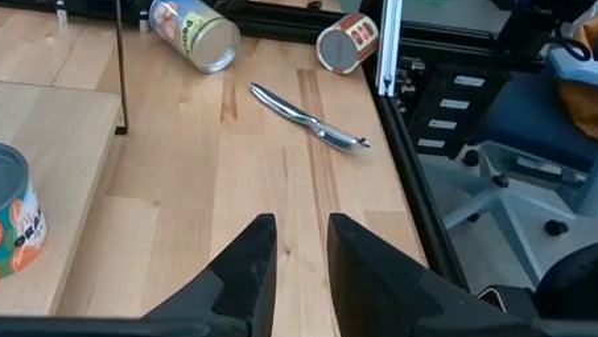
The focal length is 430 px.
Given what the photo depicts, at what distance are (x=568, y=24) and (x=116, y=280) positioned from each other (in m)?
0.703

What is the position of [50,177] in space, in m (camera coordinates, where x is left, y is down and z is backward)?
(0.186, 0.007, -0.304)

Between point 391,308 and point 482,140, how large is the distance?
1.145m

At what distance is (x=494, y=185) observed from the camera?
1.525m

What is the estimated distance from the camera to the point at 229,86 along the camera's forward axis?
0.509 meters

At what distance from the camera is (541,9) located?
616 mm

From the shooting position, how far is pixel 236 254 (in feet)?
0.263

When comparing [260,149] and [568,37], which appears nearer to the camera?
[260,149]

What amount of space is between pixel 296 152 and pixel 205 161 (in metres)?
0.097

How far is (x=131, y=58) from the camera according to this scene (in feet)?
1.667

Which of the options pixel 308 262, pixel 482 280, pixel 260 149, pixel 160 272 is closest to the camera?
pixel 160 272

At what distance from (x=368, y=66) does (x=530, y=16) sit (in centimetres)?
24.7

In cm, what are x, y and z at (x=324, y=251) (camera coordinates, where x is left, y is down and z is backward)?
(-2.0, 7.1, -37.1)

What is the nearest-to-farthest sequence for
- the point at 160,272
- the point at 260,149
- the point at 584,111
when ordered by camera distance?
1. the point at 160,272
2. the point at 260,149
3. the point at 584,111

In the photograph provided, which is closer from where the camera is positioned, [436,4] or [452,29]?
[452,29]

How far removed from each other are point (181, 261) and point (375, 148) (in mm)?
252

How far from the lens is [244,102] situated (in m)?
0.494

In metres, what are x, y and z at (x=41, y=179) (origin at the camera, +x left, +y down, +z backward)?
(0.192, 0.008, -0.301)

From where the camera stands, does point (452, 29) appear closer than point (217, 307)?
No

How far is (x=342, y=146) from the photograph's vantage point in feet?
1.511

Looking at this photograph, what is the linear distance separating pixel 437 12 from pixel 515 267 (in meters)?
2.214

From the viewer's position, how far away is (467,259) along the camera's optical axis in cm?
150.0

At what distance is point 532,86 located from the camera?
4.162 ft
